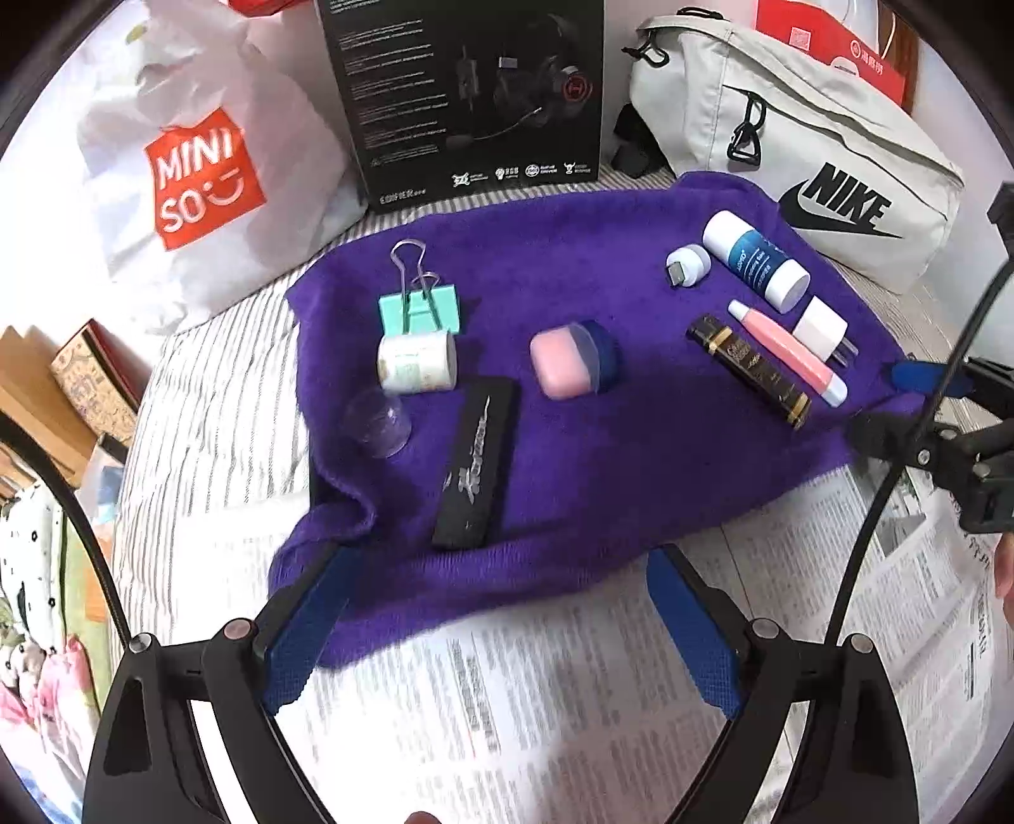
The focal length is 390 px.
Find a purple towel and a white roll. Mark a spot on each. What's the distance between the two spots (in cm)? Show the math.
Purple towel: at (673, 453), depth: about 16.0 cm
White roll: at (420, 362), depth: about 16.5 cm
Offset in the image plane: about 11.8 cm
Depth offset = 16.5 - 16.0 = 0.5 cm
Distance = sqrt(offset in the image plane^2 + depth offset^2) = sqrt(11.8^2 + 0.5^2) = 11.8 cm
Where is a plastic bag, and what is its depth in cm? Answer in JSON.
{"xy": [216, 181], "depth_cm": 15.1}
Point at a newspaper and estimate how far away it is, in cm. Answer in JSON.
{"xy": [564, 710], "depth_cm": 11.9}
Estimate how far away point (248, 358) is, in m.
0.22
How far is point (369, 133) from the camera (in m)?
0.22
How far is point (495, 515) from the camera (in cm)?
15.2
